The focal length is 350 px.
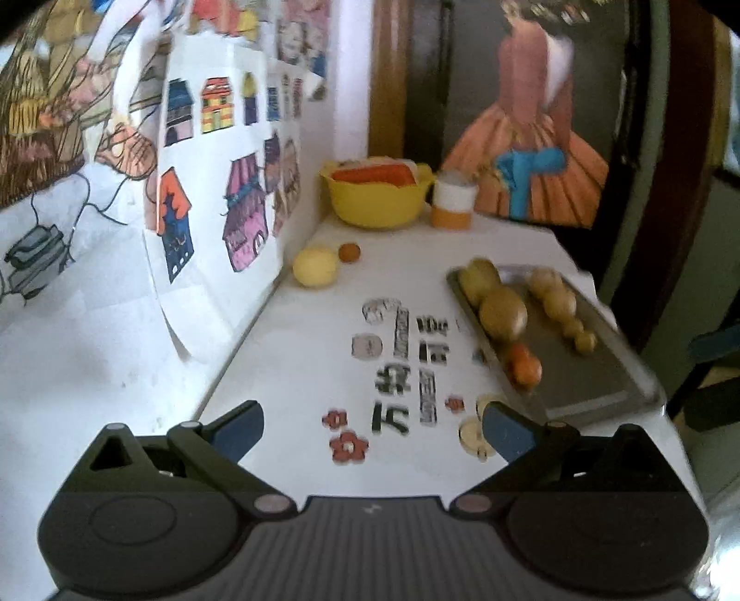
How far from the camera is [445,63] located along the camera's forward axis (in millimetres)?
715

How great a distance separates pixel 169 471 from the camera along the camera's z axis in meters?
0.079

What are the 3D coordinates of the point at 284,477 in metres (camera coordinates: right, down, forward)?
(-0.067, 0.121, 0.237)

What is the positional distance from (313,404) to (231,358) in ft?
0.360

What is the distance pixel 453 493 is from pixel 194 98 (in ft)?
1.174

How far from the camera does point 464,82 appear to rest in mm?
749

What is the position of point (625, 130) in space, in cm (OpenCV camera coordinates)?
(85.9, -64.2, 78.7)

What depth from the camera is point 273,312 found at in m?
0.403

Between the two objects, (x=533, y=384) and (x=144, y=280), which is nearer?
(x=144, y=280)

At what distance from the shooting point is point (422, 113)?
80.9 centimetres

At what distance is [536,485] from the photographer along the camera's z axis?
62 mm

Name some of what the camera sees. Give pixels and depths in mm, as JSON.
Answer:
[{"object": "small round orange fruit", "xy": [349, 252], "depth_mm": 505}, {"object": "white tabletop", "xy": [407, 258], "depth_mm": 532}, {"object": "round yellow citrus-like fruit", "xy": [316, 267], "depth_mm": 431}]

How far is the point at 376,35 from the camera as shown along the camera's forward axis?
0.518 m

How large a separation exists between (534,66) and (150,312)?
42.28 inches

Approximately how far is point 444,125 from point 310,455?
90.1 centimetres

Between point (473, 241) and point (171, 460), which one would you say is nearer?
point (171, 460)

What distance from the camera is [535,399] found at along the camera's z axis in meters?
0.309

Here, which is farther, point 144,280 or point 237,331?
point 237,331
